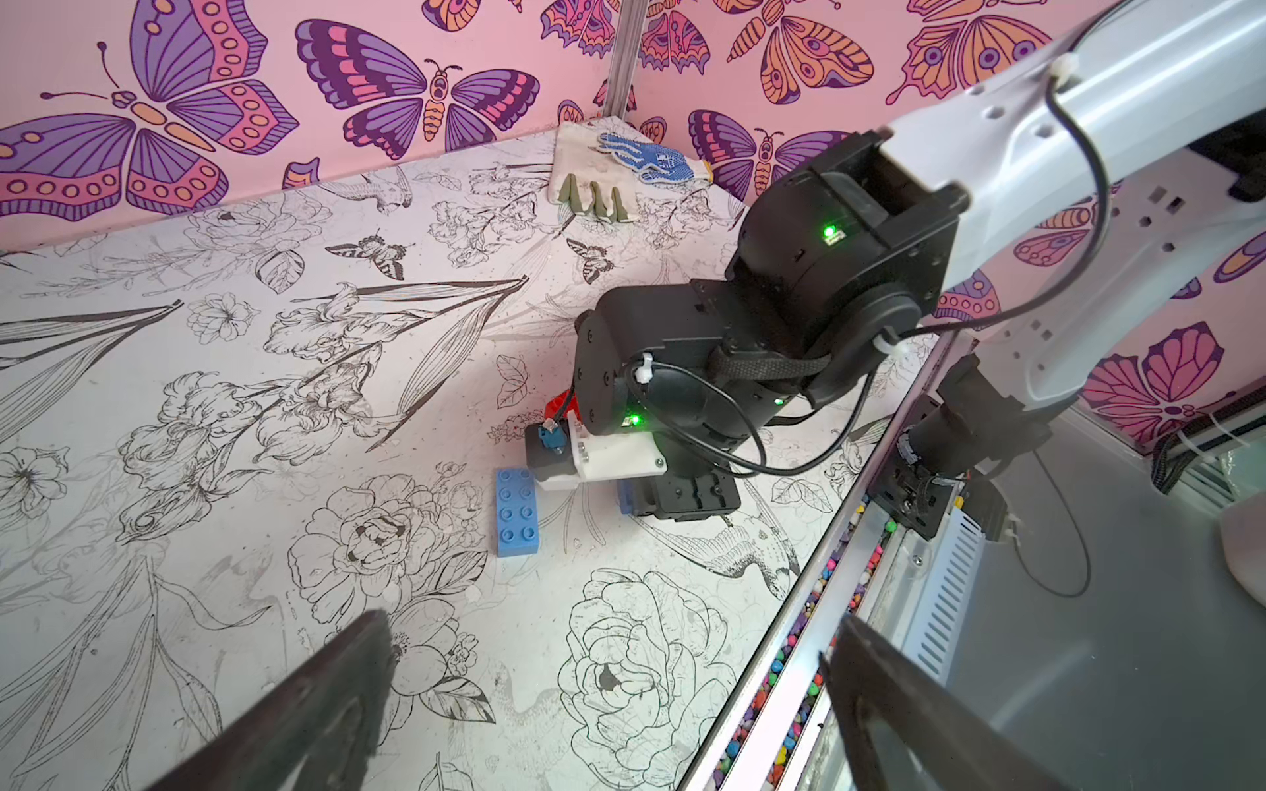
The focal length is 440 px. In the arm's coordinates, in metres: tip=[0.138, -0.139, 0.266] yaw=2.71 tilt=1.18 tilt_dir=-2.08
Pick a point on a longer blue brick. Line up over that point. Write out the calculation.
Longer blue brick: pixel (515, 510)
Spot straight below the gripper: (533, 740)
Offset right in the picture ≈ -0.032 m
Offset up in the picture ≈ 0.137 m
Picture right, in the arm's axes = (cos(yaw), sin(yaw)) = (cos(2.71), sin(2.71)) = (-0.908, 0.418)
Picture up, in the arm's axes = (-sin(yaw), cos(yaw)) = (-0.418, -0.908)
Move = offset right × picture right + offset up × picture up = -0.032 × (-0.908, 0.418) + 0.137 × (-0.418, -0.908) = (-0.028, -0.138) m
New position = tip + move = (0.138, -0.139) + (-0.028, -0.138) = (0.110, -0.277) m
Length of the move = √((-0.028)² + (-0.138)²) = 0.141 m
Lined up already (within 0.02 m)? 0.141 ≥ 0.02, so no
